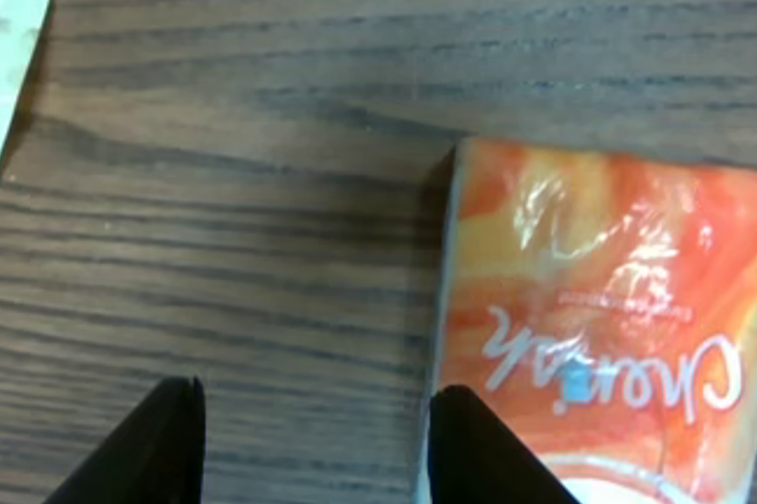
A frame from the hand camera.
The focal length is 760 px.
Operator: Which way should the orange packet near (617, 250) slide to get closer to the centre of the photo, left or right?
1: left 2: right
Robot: 1
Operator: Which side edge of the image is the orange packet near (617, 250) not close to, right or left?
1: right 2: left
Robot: 2
